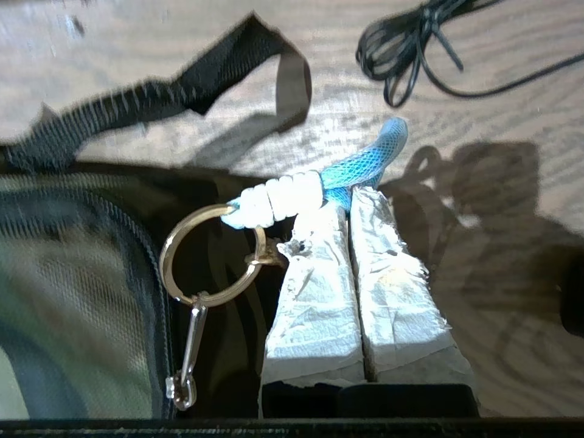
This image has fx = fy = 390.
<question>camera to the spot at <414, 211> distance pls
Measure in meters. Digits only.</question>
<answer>0.265</answer>
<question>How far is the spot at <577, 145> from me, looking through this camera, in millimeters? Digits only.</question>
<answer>238</answer>
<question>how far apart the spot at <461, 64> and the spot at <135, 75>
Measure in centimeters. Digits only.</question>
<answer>23.4</answer>
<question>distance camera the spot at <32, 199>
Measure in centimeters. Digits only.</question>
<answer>12.3</answer>
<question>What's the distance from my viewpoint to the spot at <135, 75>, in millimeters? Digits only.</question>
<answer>303</answer>
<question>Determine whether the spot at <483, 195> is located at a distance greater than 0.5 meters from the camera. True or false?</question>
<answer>false</answer>
